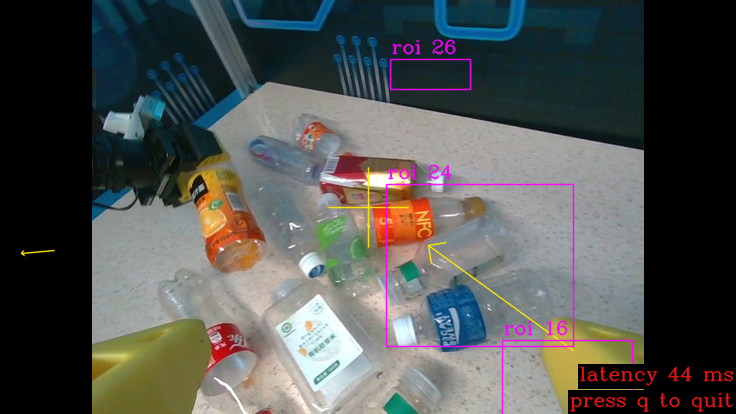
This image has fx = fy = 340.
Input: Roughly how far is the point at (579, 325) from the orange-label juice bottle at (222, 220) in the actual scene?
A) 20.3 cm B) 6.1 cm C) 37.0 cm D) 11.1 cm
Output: C) 37.0 cm
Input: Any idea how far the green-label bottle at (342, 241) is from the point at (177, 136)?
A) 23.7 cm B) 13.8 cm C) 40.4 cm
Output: A) 23.7 cm
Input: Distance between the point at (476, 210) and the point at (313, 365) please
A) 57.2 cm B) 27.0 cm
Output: B) 27.0 cm
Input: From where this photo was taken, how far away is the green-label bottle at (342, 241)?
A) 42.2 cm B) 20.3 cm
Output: A) 42.2 cm
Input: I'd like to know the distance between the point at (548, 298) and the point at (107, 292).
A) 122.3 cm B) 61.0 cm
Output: B) 61.0 cm
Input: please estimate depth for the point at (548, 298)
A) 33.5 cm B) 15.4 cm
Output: A) 33.5 cm
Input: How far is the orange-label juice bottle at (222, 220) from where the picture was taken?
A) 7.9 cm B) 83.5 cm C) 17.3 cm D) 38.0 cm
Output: D) 38.0 cm
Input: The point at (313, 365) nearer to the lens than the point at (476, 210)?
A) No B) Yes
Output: B) Yes
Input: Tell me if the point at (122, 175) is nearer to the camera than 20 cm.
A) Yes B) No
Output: B) No
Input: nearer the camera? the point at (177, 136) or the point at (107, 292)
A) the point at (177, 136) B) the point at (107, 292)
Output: A) the point at (177, 136)
